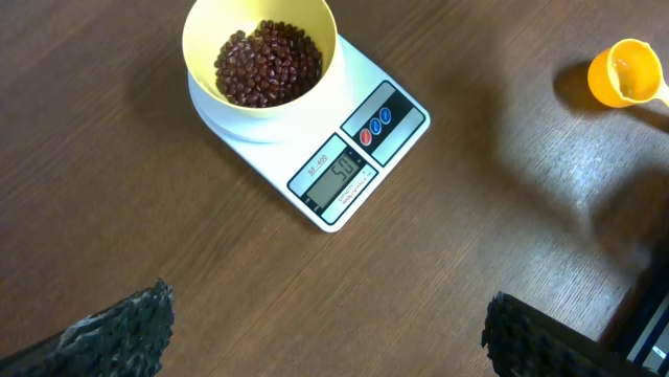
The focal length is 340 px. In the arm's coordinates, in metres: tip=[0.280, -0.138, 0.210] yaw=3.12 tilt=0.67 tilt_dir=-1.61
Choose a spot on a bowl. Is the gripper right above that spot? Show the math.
Bowl: pixel (220, 17)
Going straight down, the gripper lands at: (329, 278)
Gap right in the image ~ -0.096 m
Gap up in the image ~ 0.215 m
Image right, in the arm's axes = (cos(yaw), sin(yaw)) = (cos(3.12), sin(3.12)) = (-1.000, 0.022)
Image up, in the arm's axes = (-sin(yaw), cos(yaw)) = (-0.022, -1.000)
Move = gap right * image right + gap up * image up = -0.096 * (-1.000, 0.022) + 0.215 * (-0.022, -1.000) = (0.091, -0.217) m
New position = tip + move = (0.280, -0.138) + (0.091, -0.217) = (0.371, -0.355) m
Length of the move = sqrt(0.091**2 + (-0.217)**2) = 0.235 m
Lined up (within 0.02 m)? 0.235 >= 0.02, so no
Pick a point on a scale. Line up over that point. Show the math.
Scale: pixel (326, 151)
Going straight down, the gripper lands at: (329, 278)
Gap right in the image ~ -0.003 m
Gap up in the image ~ 0.113 m
Image right, in the arm's axes = (cos(yaw), sin(yaw)) = (cos(3.12), sin(3.12)) = (-1.000, 0.022)
Image up, in the arm's axes = (-sin(yaw), cos(yaw)) = (-0.022, -1.000)
Move = gap right * image right + gap up * image up = -0.003 * (-1.000, 0.022) + 0.113 * (-0.022, -1.000) = (0.001, -0.113) m
New position = tip + move = (0.280, -0.138) + (0.001, -0.113) = (0.281, -0.251) m
Length of the move = sqrt(0.001**2 + (-0.113)**2) = 0.113 m
Already lined up (within 0.02 m)? 0.113 >= 0.02, so no
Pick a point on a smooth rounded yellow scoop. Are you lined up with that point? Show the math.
Smooth rounded yellow scoop: pixel (625, 80)
Going straight down, the gripper lands at: (329, 278)
Gap right in the image ~ 0.303 m
Gap up in the image ~ 0.200 m
Image right, in the arm's axes = (cos(yaw), sin(yaw)) = (cos(3.12), sin(3.12)) = (-1.000, 0.022)
Image up, in the arm's axes = (-sin(yaw), cos(yaw)) = (-0.022, -1.000)
Move = gap right * image right + gap up * image up = 0.303 * (-1.000, 0.022) + 0.200 * (-0.022, -1.000) = (-0.307, -0.193) m
New position = tip + move = (0.280, -0.138) + (-0.307, -0.193) = (-0.027, -0.331) m
Length of the move = sqrt((-0.307)**2 + (-0.193)**2) = 0.363 m
Lined up (within 0.02 m)? 0.363 >= 0.02, so no
